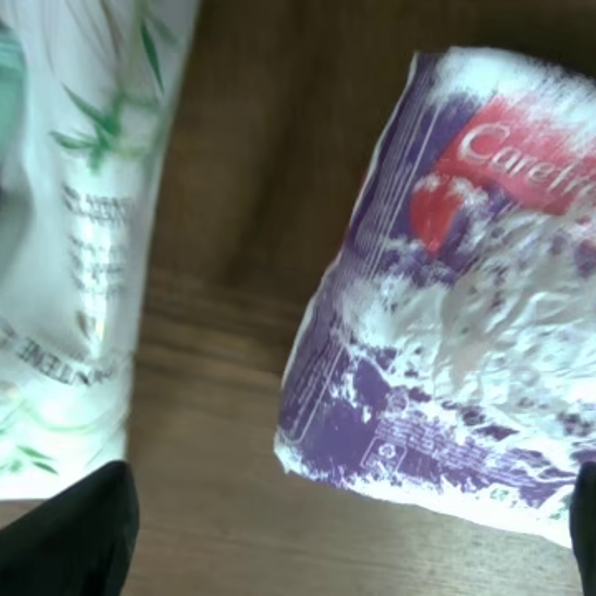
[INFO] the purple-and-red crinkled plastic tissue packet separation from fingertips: 7 cm
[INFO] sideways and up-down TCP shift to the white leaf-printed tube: 7 cm left, 3 cm up
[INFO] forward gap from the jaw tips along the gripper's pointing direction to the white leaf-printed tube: 6 cm
